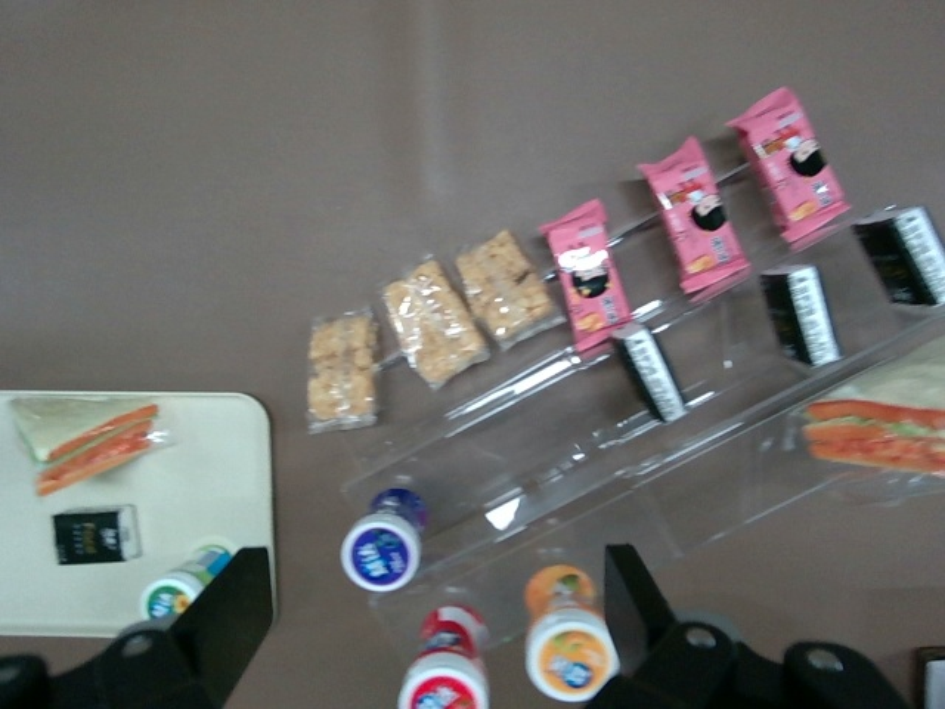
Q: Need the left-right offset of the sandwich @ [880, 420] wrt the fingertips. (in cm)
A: Looks like 26.4 cm right.
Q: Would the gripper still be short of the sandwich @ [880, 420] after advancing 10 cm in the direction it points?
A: yes
